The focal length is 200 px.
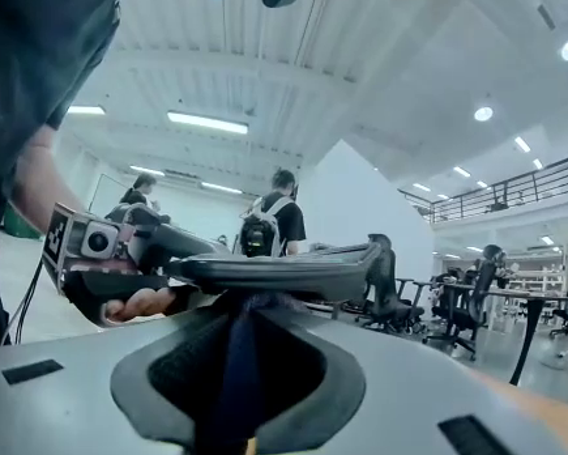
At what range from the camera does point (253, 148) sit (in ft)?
11.518

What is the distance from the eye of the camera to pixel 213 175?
14.953ft

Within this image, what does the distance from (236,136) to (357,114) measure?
6.885 feet

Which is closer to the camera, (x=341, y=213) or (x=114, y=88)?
(x=114, y=88)

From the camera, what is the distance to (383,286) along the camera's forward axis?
5.964 feet

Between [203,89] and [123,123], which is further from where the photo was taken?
[123,123]

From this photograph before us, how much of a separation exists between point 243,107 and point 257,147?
1.071 m

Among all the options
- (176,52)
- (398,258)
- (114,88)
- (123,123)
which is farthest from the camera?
(398,258)

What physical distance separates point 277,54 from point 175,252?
2242mm

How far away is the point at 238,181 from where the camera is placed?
187.20 inches

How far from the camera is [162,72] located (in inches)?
68.27

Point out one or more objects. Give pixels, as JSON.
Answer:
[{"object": "dark blue cloth", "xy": [222, 437]}]

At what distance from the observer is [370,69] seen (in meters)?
1.466

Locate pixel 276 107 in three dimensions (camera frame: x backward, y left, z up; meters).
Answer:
(-2.411, 0.058, 1.611)

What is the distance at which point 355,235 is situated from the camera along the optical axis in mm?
3703

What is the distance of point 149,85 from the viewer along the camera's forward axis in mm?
1930

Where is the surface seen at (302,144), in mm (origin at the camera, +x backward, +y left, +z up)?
(-3239, -344, 1407)

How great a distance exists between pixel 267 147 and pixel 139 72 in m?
2.429
